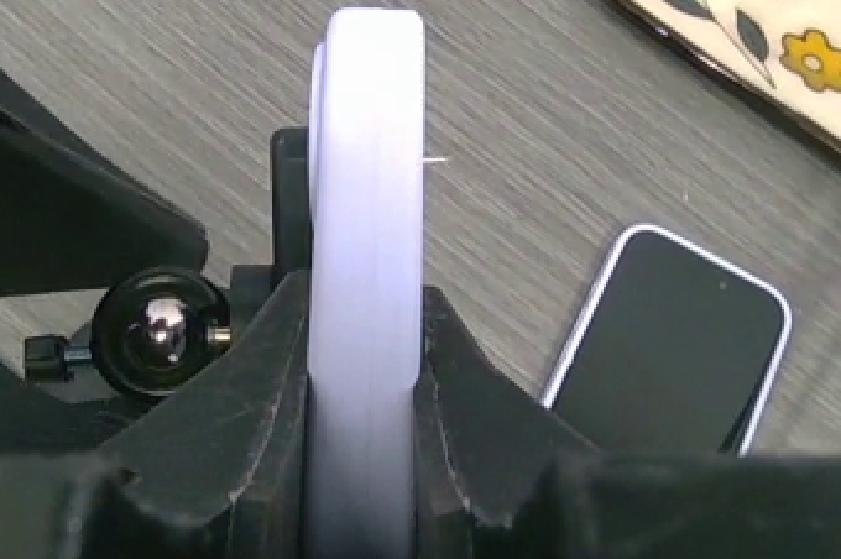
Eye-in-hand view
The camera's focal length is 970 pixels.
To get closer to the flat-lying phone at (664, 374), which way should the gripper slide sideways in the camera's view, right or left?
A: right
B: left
A: right
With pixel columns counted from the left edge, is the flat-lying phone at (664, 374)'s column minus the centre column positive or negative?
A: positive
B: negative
A: positive
